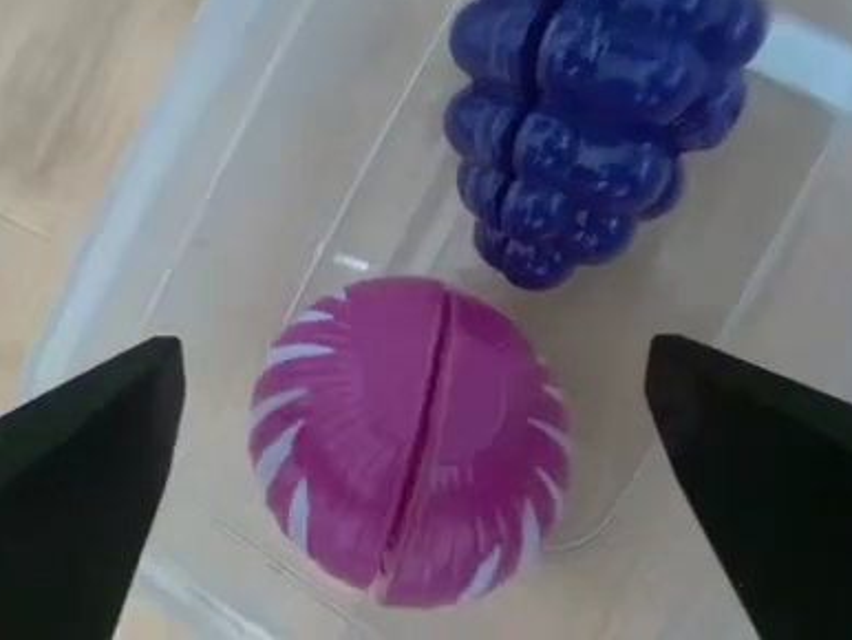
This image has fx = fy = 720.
For the pink ball located at column 407, row 440, the width is 5 cm.
From the pink ball located at column 407, row 440 to the purple knobbly fruit located at column 619, row 69 it is 6 cm.
The pink ball located at column 407, row 440 lies at roughly 10 cm from the camera.
